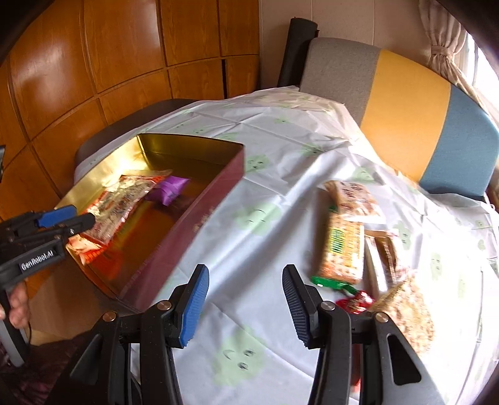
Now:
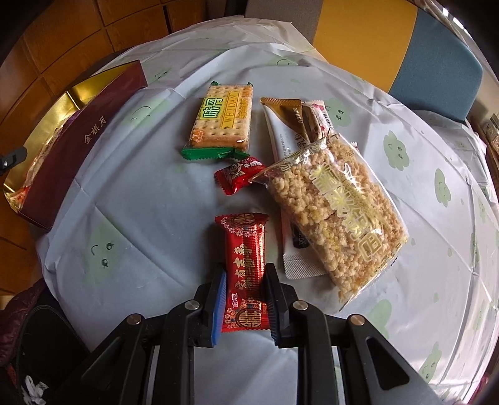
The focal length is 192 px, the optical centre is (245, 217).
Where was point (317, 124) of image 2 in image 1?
[395, 256]
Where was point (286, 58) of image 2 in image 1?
[363, 169]
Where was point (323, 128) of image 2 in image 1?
[399, 259]
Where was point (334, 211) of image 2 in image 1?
[406, 326]
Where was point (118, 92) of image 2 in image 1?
[227, 181]
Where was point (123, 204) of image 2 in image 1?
[260, 317]
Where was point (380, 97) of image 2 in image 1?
[427, 210]
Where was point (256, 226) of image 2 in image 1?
hidden
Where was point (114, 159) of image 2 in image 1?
[235, 263]
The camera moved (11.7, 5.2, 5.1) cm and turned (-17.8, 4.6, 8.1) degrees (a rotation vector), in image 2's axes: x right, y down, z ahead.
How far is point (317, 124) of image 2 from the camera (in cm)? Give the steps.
Match in image 1: (395, 256)
Lens distortion: too large to triangulate
Estimated depth ≈ 16.1 cm
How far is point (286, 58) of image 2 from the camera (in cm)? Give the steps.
Match in image 1: (363, 169)
Lens distortion: too large to triangulate
Estimated depth ≈ 23.3 cm
